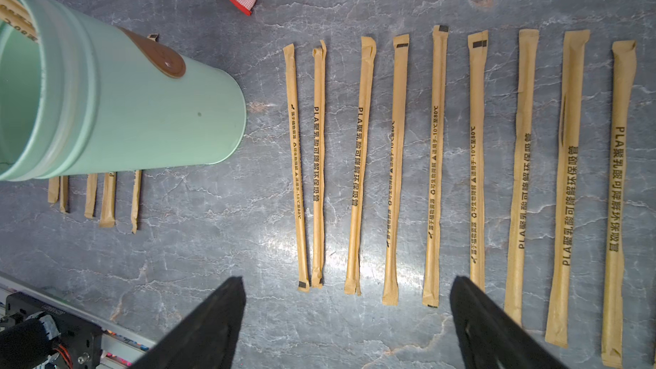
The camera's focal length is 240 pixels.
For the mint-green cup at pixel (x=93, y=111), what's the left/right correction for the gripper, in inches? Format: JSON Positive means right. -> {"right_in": -5.8}
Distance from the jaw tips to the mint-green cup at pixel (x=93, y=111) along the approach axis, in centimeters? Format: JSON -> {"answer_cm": 7.3}
